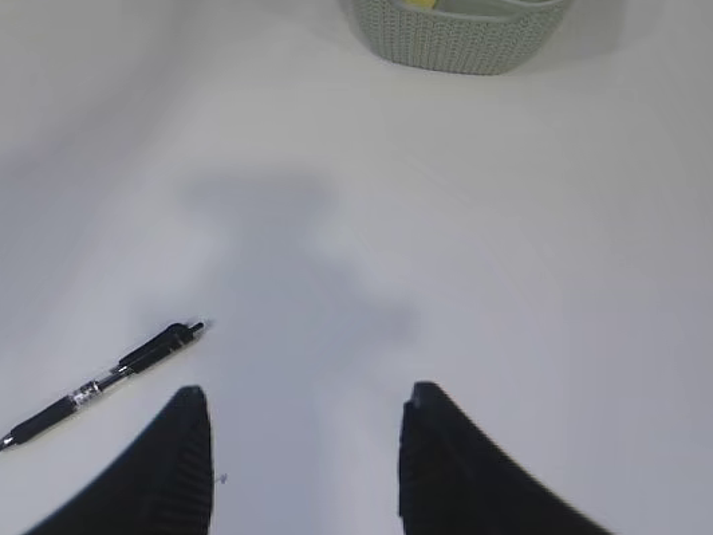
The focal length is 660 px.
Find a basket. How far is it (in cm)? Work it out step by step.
Pixel: (491, 16)
Endpoints: (358, 22), (559, 22)
Apparent size = 559 - 358 = 201 px
Physical size ≈ 12.9 cm
Depth = focal length · physical size / apparent size = 660 · 12.9 / 201 = 42.4 cm
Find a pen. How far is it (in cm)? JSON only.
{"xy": [178, 334], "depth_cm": 42.2}
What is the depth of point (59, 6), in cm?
52.5
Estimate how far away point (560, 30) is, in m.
0.485
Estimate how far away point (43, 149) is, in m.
0.484
